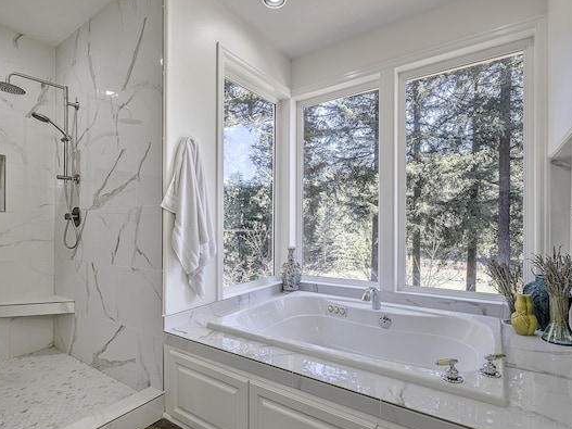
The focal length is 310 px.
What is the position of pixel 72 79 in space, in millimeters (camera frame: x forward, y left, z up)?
(2575, 1758, 1105)

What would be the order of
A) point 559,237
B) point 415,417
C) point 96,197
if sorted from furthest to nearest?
point 96,197 → point 559,237 → point 415,417

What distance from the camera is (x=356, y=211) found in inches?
107

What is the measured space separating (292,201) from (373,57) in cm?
138

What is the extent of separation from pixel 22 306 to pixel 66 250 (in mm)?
514

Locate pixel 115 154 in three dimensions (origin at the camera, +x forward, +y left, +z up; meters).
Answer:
(2.18, 1.19, 0.42)

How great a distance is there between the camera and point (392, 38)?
246 centimetres

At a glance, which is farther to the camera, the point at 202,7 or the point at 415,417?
the point at 202,7

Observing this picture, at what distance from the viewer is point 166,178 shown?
6.18ft

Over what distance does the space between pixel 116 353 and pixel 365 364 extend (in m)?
1.75

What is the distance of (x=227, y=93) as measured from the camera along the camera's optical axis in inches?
97.5

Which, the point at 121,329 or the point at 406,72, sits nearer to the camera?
the point at 121,329

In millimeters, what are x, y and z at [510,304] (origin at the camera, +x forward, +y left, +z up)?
(1892, -1357, -545)

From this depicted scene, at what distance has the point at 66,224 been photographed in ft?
8.56

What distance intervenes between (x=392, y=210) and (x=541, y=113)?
1.07 m

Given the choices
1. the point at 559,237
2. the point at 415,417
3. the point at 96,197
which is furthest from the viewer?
the point at 96,197

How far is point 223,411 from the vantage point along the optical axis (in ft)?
5.13

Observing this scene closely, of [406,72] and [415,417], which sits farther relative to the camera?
[406,72]

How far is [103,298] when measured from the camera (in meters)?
2.26

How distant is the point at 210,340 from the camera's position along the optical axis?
1707mm

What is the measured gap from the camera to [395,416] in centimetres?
109

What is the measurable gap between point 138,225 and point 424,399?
1.82 m

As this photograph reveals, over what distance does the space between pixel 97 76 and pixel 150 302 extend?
1.72 m
